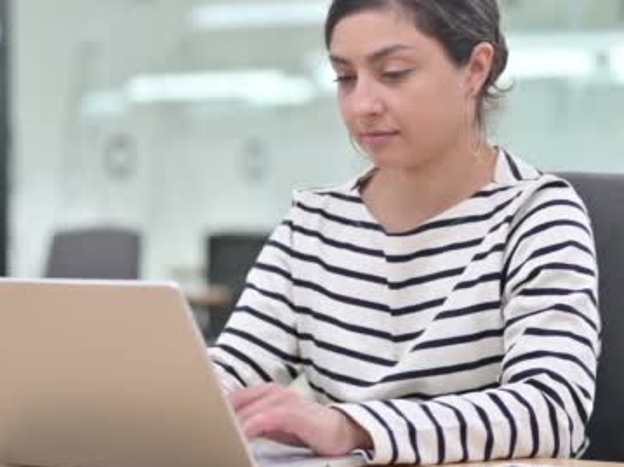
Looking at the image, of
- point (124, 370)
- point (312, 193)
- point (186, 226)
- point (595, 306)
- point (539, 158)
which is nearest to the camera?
point (124, 370)

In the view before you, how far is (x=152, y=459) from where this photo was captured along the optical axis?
1.61m

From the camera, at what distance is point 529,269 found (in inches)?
75.7

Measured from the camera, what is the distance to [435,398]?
185 cm

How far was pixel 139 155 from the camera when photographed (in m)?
7.60

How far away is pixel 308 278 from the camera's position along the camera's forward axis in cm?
218

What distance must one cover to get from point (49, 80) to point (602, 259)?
5.81 m

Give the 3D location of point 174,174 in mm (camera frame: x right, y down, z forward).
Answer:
(-609, -262, 7546)

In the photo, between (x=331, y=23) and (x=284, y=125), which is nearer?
(x=331, y=23)

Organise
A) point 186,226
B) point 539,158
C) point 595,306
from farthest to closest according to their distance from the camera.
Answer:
point 186,226 → point 539,158 → point 595,306

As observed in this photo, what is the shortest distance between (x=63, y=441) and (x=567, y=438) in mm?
529

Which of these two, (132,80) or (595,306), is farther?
(132,80)

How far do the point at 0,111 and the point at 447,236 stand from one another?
5779 mm

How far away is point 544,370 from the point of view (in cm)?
181

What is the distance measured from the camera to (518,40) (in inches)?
247

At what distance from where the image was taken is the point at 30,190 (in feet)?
25.2

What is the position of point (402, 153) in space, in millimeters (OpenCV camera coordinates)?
(107, -95, 2018)

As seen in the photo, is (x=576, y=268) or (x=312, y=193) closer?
(x=576, y=268)

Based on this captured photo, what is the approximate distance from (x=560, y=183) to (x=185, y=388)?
68 cm

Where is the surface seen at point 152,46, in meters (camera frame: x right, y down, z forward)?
(-0.71, -0.84, 7.55)

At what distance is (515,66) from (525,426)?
178 inches

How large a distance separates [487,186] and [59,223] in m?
5.79

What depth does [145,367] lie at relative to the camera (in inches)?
60.4
